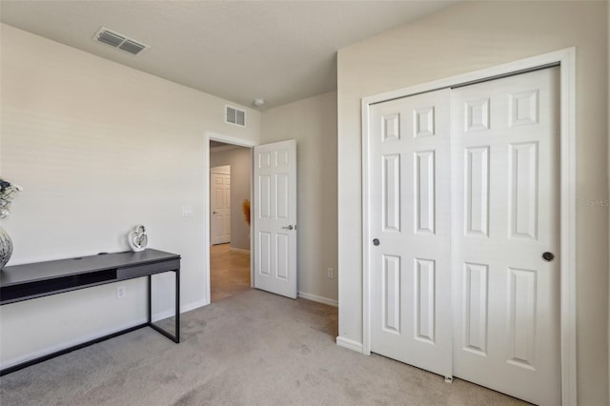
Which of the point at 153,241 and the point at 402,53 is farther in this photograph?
the point at 153,241

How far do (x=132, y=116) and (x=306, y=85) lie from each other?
6.11 ft

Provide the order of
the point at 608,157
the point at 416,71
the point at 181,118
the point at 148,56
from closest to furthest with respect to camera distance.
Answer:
the point at 608,157
the point at 416,71
the point at 148,56
the point at 181,118

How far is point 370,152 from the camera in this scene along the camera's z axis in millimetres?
2316

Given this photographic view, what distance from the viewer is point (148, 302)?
292 centimetres

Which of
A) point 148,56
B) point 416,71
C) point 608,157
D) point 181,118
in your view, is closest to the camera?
point 608,157

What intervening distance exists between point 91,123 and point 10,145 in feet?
1.92

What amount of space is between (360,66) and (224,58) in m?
1.25

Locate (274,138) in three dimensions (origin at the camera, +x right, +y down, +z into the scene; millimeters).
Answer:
(-439, -911, 4008)

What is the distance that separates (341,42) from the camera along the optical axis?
2361mm

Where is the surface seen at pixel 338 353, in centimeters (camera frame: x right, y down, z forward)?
(28, 125, 235)

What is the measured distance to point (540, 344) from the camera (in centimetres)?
173

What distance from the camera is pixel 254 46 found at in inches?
94.7

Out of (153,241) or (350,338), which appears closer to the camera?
(350,338)

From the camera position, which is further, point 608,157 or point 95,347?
point 95,347

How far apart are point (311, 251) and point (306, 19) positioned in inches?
101

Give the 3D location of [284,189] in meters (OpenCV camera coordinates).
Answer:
(-0.27, -0.18, 3.74)

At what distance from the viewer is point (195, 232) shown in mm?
3377

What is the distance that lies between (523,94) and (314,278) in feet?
9.22

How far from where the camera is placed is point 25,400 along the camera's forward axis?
1.79 meters

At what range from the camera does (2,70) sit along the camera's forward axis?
6.93 ft

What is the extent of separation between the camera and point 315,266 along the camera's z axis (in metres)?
3.65

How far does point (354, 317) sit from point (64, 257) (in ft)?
8.22
